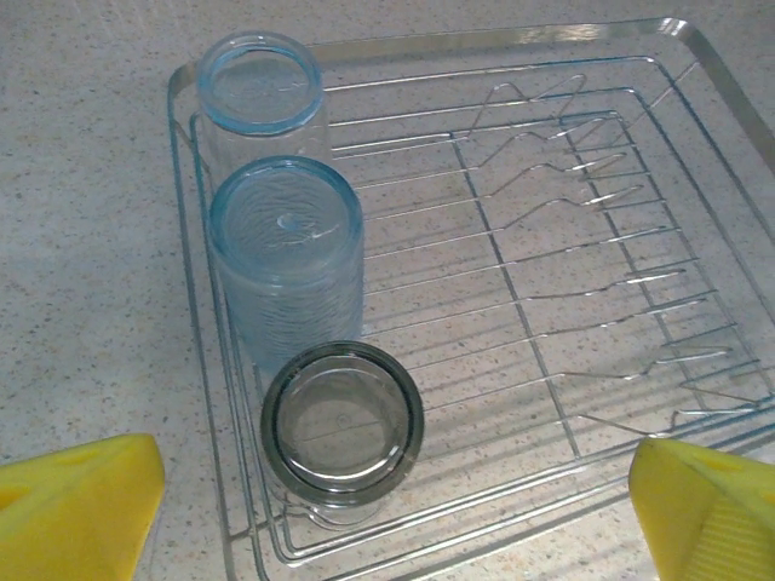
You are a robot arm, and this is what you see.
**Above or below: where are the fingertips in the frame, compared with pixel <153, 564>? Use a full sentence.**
The fingertips appear above pixel <153, 564> in the frame.

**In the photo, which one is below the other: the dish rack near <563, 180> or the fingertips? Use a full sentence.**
In the photo, the fingertips are below the dish rack near <563, 180>.

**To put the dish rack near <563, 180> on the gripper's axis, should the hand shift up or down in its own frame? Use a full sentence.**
To aim directly at the dish rack near <563, 180>, the end effector must shift, in its own frame, down.

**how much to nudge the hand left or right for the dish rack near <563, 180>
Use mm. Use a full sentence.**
Relative to the jaws, the side-to-side position of the dish rack near <563, 180> is 155 mm to the right.

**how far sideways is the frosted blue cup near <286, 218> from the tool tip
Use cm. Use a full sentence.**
The TCP must translate sideways to align with the frosted blue cup near <286, 218>, by 4.7 cm to the left.

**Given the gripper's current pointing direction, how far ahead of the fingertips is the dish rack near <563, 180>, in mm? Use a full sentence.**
Along the tool axis, the dish rack near <563, 180> sits beyond the tool tip by 369 mm.

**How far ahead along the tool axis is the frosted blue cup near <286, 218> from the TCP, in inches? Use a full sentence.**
The fingertips would come level with the frosted blue cup near <286, 218> after a forward move of 4.9 in.

